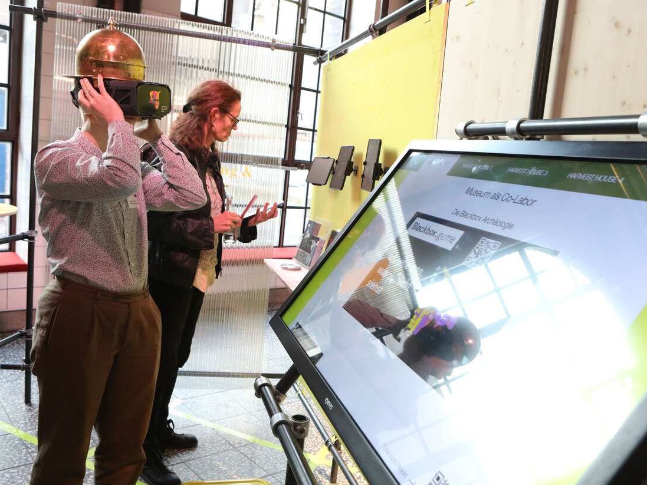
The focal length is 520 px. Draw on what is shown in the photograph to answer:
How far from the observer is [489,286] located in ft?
2.10

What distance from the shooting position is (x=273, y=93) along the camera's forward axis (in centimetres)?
317

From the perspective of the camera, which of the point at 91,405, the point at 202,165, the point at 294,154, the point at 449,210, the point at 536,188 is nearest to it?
the point at 536,188

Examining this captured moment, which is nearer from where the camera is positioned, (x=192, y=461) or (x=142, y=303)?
(x=142, y=303)

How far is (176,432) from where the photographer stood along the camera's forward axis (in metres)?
2.61

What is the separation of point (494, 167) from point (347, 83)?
223 cm

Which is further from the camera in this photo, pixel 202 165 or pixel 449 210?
pixel 202 165

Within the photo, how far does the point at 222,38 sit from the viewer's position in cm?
299

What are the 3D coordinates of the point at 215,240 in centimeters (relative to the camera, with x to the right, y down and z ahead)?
(-47, -1, 223)

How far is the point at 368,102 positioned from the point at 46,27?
8.26ft

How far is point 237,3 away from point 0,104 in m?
2.20

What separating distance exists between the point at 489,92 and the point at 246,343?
2.31m

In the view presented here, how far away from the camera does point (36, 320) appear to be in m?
1.52

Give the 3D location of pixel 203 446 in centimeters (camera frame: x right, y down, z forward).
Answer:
(-59, 100, 253)

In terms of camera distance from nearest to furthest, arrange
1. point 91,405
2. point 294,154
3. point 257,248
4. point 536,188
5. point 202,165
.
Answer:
point 536,188 < point 91,405 < point 202,165 < point 257,248 < point 294,154

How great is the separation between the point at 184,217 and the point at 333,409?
4.87 feet

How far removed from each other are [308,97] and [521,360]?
4995 mm

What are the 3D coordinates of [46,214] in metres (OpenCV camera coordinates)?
(-0.82, -0.08, 1.50)

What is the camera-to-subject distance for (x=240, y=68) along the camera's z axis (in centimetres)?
308

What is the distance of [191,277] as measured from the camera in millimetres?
2142

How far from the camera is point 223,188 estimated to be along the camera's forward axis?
92.1 inches

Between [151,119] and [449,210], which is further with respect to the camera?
[151,119]

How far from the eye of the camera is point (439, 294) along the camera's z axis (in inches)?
28.1
